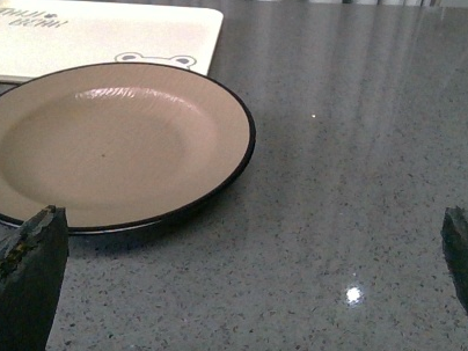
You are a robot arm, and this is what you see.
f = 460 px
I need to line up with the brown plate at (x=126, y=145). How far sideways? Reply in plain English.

Laterally, the brown plate lies away from the gripper tips by 0.076 m left.

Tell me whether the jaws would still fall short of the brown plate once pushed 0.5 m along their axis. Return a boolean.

False

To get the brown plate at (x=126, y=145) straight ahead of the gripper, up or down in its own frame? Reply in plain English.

To aim directly at the brown plate at (x=126, y=145), the end effector must shift, in its own frame, down.

